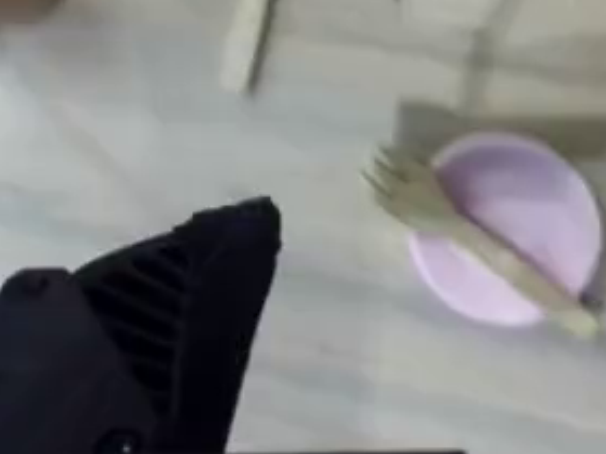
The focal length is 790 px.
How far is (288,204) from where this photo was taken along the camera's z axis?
358 millimetres

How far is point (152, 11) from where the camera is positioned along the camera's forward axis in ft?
1.155

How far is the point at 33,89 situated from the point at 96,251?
3.18 inches

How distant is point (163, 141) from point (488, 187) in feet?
0.489

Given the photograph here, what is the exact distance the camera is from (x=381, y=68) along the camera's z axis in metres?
0.322

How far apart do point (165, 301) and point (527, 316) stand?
7.85 inches

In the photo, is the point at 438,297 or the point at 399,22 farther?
the point at 438,297

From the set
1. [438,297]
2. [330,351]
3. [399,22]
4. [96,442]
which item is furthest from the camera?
[330,351]

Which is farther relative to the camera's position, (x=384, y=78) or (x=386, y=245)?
(x=386, y=245)

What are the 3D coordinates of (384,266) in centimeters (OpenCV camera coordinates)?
(3.6, 1.8, 35.0)

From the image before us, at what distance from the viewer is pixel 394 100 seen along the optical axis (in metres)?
0.324

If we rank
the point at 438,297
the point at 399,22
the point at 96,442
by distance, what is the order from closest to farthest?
1. the point at 96,442
2. the point at 399,22
3. the point at 438,297

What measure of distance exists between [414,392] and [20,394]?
0.254 meters

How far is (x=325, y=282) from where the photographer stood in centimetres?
36.4

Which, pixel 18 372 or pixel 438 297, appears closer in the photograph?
pixel 18 372

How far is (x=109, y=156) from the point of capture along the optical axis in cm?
38.4

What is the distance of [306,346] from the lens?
378 millimetres

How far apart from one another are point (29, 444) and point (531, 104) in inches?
9.17

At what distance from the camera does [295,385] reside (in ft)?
1.269

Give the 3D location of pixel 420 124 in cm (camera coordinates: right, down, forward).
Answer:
(4.8, -4.2, 32.3)

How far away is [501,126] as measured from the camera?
0.310m

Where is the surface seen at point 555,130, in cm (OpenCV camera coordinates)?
(10.0, -3.8, 30.3)

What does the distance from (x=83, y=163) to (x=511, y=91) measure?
20.3 centimetres
